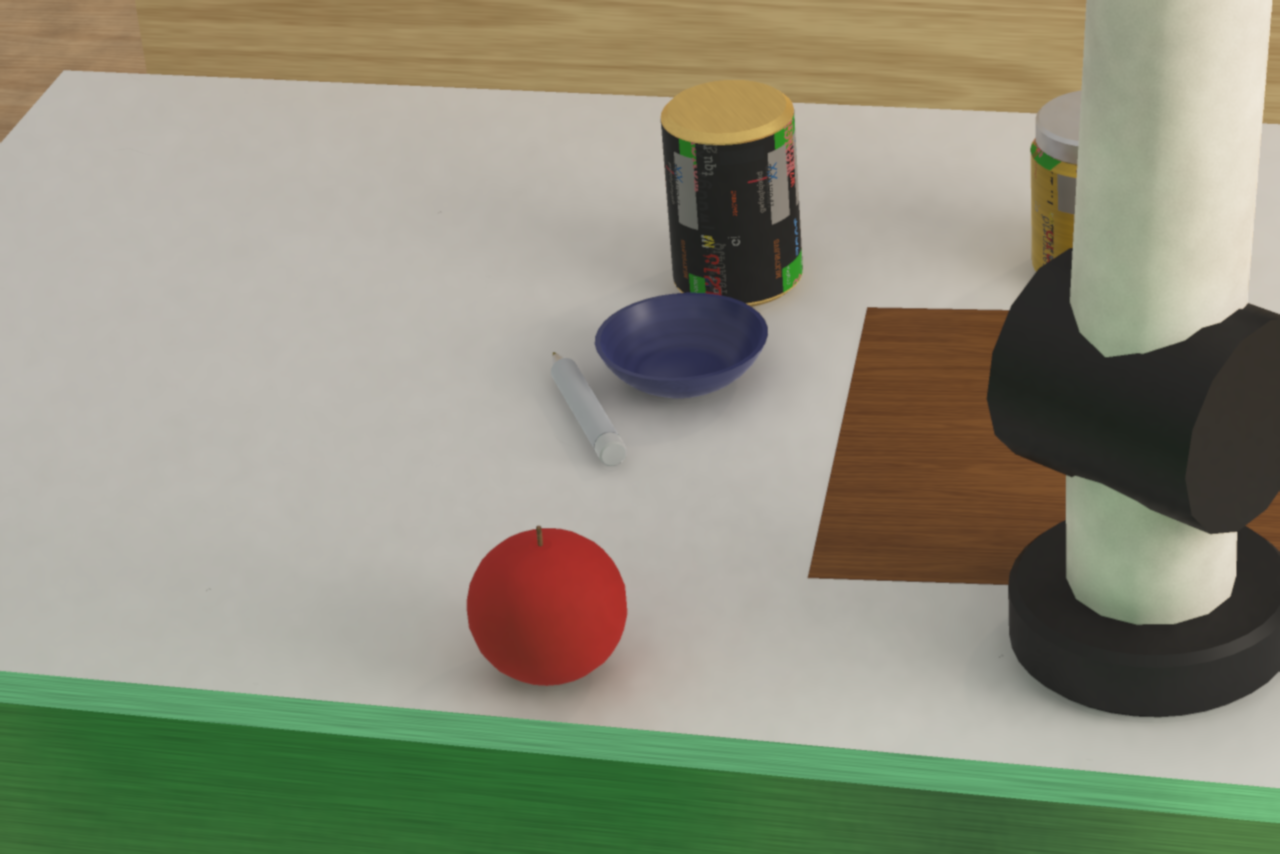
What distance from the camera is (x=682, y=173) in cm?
184.7

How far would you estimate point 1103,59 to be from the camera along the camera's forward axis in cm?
142.0

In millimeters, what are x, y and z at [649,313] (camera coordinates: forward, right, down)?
(1846, 5, -62)

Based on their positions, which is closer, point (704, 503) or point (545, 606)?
point (545, 606)

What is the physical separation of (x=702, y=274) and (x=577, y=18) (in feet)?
1.486

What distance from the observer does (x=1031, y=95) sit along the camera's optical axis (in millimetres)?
2224

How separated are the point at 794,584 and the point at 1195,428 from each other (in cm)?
27.2

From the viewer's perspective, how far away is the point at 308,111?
2.138 m

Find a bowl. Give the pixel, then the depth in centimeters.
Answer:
(681, 343), 184.4 centimeters

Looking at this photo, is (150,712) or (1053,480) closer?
(150,712)

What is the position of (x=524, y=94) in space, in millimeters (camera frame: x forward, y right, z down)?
(2136, -74, -212)

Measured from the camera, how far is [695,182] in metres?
1.843

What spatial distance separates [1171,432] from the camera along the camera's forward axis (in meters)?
1.451

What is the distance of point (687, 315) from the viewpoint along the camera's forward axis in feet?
6.063

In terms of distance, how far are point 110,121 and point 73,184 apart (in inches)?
3.39

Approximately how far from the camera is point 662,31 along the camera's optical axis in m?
2.266

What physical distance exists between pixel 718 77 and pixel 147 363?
1.811ft

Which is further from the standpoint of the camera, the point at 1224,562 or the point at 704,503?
the point at 704,503
